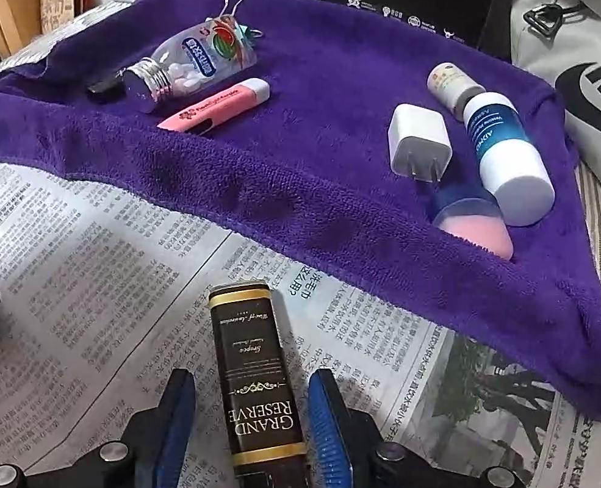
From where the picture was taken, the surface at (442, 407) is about 122 mm away.
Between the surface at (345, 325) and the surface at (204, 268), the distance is 60 mm.
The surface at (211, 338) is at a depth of 129 mm.
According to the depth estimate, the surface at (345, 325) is 138 mm from the camera.
